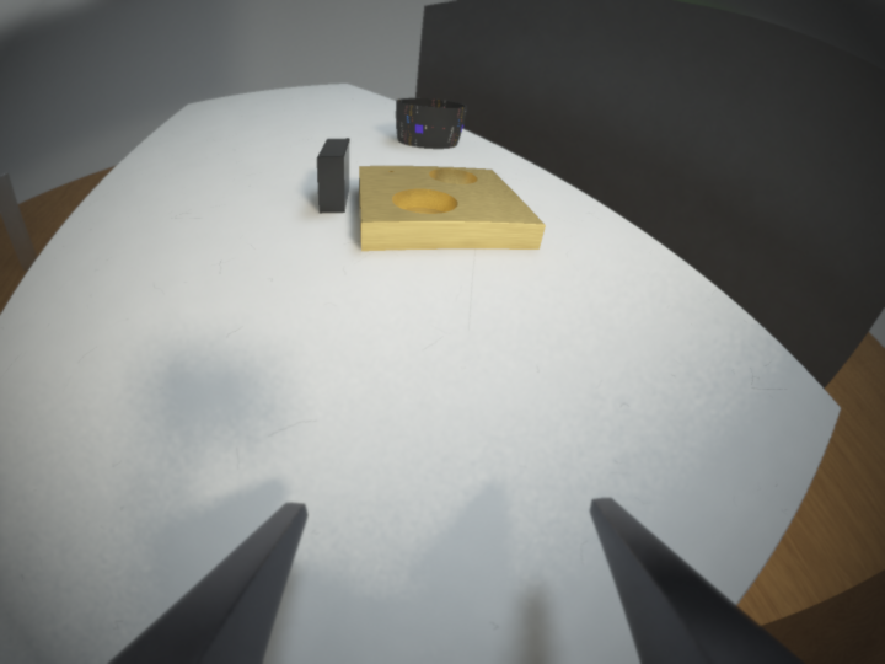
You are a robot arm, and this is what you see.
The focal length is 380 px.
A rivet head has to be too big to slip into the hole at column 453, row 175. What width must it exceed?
4.6 cm
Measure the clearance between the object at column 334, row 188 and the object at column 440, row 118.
17.6 cm
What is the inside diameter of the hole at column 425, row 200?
5.1 cm
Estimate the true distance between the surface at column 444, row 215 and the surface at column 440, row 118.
27.3 cm
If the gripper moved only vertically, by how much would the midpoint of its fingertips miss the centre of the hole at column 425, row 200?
23.8 cm
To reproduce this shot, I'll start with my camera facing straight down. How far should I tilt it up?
48 deg
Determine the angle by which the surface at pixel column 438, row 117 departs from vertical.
2 deg
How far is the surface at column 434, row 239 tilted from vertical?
0 deg
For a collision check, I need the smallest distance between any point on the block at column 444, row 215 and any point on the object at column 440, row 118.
14.9 cm
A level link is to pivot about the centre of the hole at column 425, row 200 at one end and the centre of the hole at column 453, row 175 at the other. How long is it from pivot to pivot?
7.2 cm
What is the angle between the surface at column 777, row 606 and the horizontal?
0 deg
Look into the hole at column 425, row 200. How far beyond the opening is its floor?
1.7 cm
